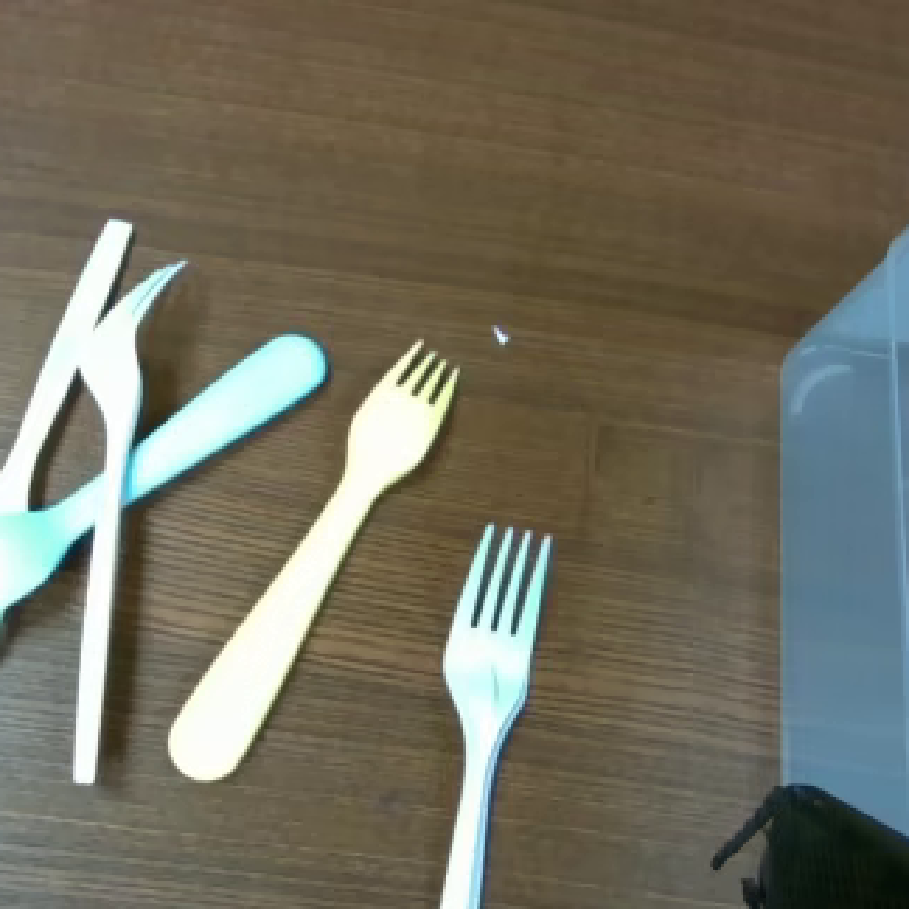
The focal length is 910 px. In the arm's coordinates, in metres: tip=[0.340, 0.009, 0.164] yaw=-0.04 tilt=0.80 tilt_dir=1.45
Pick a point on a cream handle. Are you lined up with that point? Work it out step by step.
Cream handle: at (217, 725)
Spot straight below the gripper: (281, 832)
Offset right in the image ≈ -0.019 m
Offset up in the image ≈ 0.029 m
Image right, in the arm's axes = (cos(yaw), sin(yaw)) = (cos(-0.04), sin(-0.04)) = (0.999, -0.040)
Image up, in the arm's axes = (-sin(yaw), cos(yaw)) = (0.040, 0.999)
Move = offset right × image right + offset up × image up = -0.019 × (0.999, -0.040) + 0.029 × (0.040, 0.999) = (-0.018, 0.030) m
New position = tip + move = (0.340, 0.009) + (-0.018, 0.030) = (0.322, 0.039) m
Length of the move = √((-0.018)² + 0.030²) = 0.035 m
Lined up (within 0.02 m)? 0.035 ≥ 0.02, so no
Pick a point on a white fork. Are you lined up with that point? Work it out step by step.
White fork: at (492, 632)
Spot straight below the gripper: (281, 832)
Offset right in the image ≈ 0.064 m
Offset up in the image ≈ 0.059 m
Image right, in the arm's axes = (cos(yaw), sin(yaw)) = (cos(-0.04), sin(-0.04)) = (0.999, -0.040)
Image up, in the arm's axes = (-sin(yaw), cos(yaw)) = (0.040, 0.999)
Move = offset right × image right + offset up × image up = 0.064 × (0.999, -0.040) + 0.059 × (0.040, 0.999) = (0.066, 0.056) m
New position = tip + move = (0.340, 0.009) + (0.066, 0.056) = (0.406, 0.065) m
Length of the move = √(0.066² + 0.056²) = 0.087 m
Lined up (within 0.02 m)? 0.087 ≥ 0.02, so no
